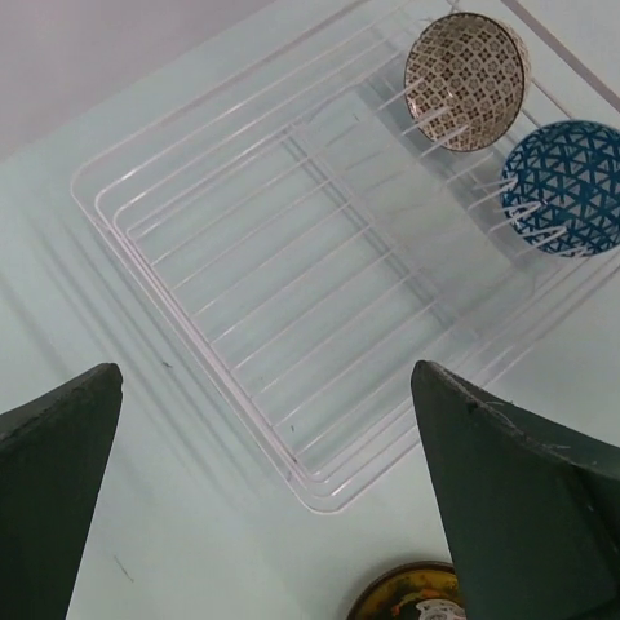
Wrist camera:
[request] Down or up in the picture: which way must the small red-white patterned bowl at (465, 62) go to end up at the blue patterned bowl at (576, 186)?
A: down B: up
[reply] A
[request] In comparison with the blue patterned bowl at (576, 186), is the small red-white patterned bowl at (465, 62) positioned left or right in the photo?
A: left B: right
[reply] A
